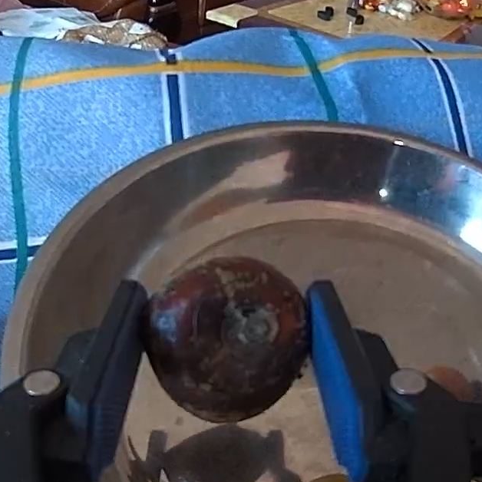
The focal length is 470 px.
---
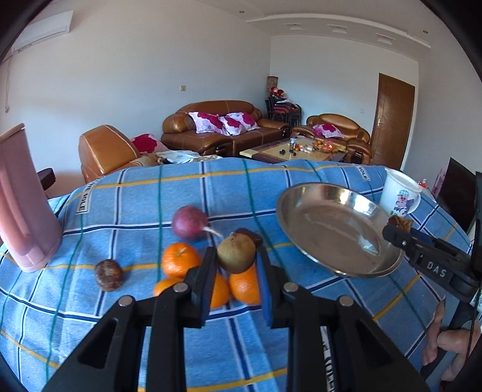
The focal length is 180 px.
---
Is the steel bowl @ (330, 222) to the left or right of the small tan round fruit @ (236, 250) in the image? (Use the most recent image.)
right
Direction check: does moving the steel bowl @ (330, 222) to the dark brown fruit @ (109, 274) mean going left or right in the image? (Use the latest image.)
left
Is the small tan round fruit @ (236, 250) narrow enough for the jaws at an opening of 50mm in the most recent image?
yep
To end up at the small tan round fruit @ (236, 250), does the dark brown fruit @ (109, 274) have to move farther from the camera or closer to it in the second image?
closer
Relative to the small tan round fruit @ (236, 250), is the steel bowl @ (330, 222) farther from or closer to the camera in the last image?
farther
